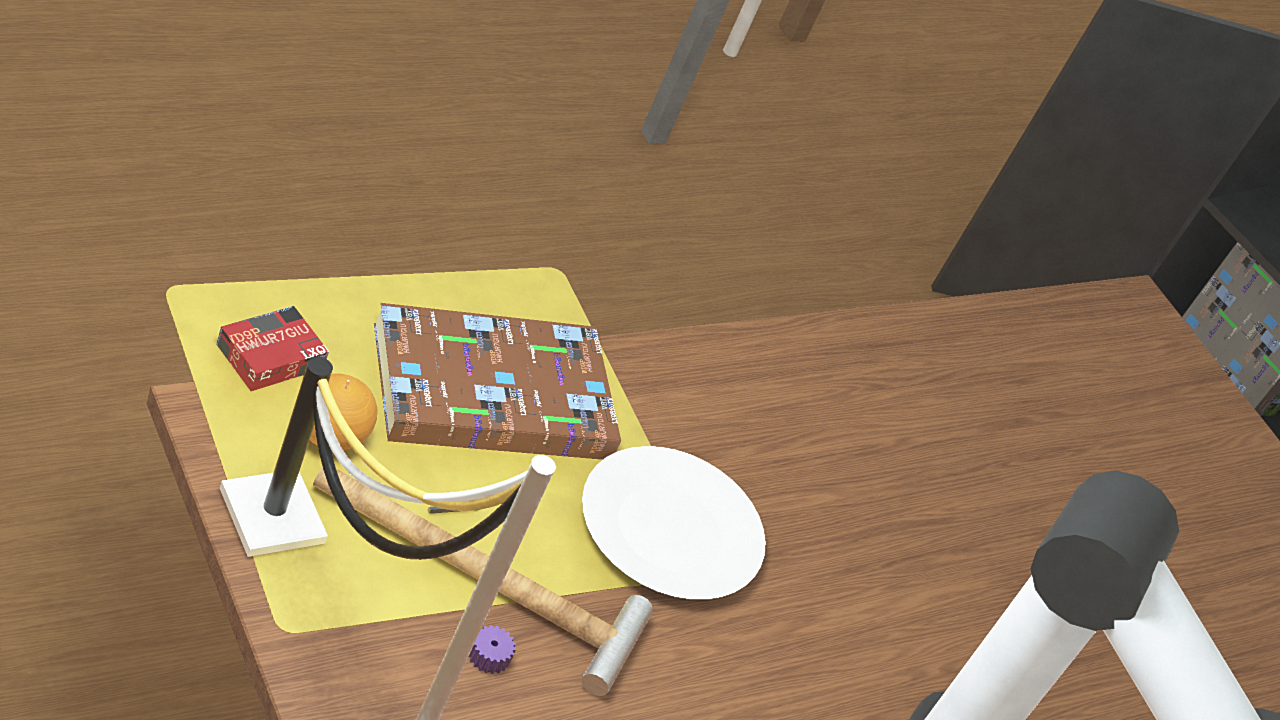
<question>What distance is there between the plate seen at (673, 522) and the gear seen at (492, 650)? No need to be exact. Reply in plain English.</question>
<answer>The segment joining the plate seen at (673, 522) and the gear seen at (492, 650) has a length of 1 ft.</answer>
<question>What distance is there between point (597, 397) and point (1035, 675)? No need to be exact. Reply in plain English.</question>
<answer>The segment joining point (597, 397) and point (1035, 675) has a length of 2 ft.</answer>
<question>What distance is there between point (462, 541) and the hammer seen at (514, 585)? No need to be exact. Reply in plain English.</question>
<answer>The segment joining point (462, 541) and the hammer seen at (514, 585) has a length of 1 ft.</answer>
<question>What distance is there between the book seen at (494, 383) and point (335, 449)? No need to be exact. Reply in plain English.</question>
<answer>The segment joining the book seen at (494, 383) and point (335, 449) has a length of 1 ft.</answer>
